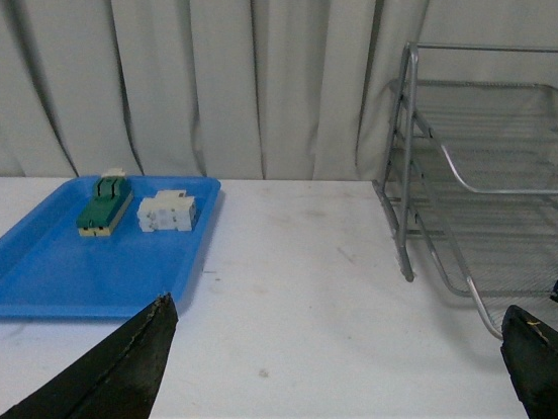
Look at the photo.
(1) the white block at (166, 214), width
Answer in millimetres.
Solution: 82 mm.
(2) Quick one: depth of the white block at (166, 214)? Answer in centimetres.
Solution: 58.5 cm.
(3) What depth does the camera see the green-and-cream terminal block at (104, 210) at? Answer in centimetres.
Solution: 59.3 cm.
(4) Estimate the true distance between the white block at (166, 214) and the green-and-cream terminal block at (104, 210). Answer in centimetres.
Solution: 9.5 cm.
